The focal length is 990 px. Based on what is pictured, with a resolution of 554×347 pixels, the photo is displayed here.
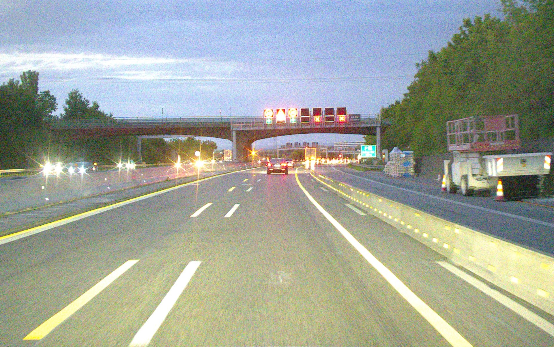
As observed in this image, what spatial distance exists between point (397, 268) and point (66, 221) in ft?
36.4

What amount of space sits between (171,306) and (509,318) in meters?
3.35

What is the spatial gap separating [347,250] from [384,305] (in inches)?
229

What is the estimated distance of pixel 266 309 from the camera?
9.90 metres

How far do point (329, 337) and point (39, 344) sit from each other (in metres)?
2.41

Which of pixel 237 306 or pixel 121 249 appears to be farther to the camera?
pixel 121 249

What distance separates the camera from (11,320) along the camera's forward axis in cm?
933

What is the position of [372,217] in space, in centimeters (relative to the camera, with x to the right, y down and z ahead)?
(241, 117, 2455)

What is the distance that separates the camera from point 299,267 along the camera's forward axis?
13.8m

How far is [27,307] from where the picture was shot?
10.00m

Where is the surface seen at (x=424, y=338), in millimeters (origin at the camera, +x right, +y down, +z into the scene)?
(1276, 1433, 8474)

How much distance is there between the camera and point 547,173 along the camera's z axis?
3302 centimetres

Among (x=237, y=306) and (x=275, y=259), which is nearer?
(x=237, y=306)

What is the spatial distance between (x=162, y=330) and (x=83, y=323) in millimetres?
905

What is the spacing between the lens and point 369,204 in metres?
27.4

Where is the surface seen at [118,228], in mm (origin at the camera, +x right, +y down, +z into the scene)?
(-3311, 1225, 20879)

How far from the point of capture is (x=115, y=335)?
27.6 ft

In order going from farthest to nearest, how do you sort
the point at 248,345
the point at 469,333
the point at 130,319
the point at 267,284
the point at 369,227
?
1. the point at 369,227
2. the point at 267,284
3. the point at 130,319
4. the point at 469,333
5. the point at 248,345

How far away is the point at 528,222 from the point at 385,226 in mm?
3708

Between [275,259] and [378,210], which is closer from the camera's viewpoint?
[275,259]

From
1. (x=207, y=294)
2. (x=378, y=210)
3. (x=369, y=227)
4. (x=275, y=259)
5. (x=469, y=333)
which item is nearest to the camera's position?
(x=469, y=333)

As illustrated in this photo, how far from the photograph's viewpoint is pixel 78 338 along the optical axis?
8.29 meters

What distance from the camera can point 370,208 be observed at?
92.2ft
